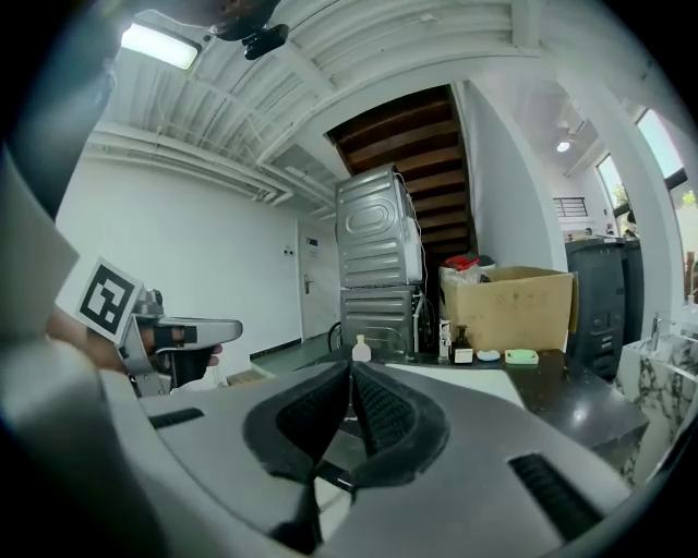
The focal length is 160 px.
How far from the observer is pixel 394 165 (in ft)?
3.242

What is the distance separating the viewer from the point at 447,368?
494 millimetres

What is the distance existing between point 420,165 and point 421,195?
0.421 meters

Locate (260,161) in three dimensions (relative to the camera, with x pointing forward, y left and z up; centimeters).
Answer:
(143.6, 98.7, 127.1)

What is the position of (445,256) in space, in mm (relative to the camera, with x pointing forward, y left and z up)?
(2338, -1458, 342)

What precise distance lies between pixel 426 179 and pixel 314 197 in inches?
73.45

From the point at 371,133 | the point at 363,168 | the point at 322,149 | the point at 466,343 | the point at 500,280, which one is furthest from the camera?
the point at 363,168

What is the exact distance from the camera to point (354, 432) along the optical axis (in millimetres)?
352

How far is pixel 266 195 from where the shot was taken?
6.715 ft

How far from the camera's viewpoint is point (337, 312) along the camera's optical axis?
11.102 feet

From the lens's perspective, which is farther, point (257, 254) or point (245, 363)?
point (257, 254)

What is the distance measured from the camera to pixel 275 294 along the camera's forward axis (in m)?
2.233

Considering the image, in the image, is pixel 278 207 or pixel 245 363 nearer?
pixel 245 363

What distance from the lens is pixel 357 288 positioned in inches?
43.93

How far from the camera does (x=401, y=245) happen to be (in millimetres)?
957

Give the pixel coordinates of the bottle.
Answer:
(361,350)

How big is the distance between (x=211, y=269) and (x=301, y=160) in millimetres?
1753

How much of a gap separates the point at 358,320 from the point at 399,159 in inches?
68.59
